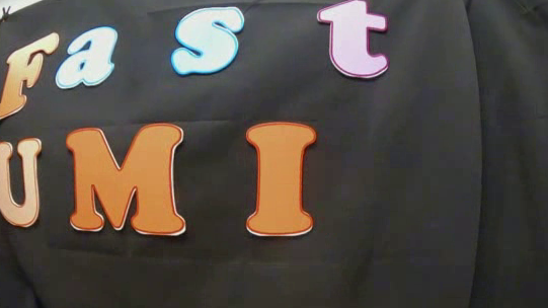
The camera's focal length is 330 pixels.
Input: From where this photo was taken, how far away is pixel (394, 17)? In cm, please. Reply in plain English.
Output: Measured from the camera, pixel (394, 17) is 82.6 cm away.
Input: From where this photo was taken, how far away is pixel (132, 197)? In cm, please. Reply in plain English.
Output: Measured from the camera, pixel (132, 197) is 77.9 cm away.
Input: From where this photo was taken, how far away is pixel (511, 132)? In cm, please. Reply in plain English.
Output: Measured from the camera, pixel (511, 132) is 66.6 cm away.
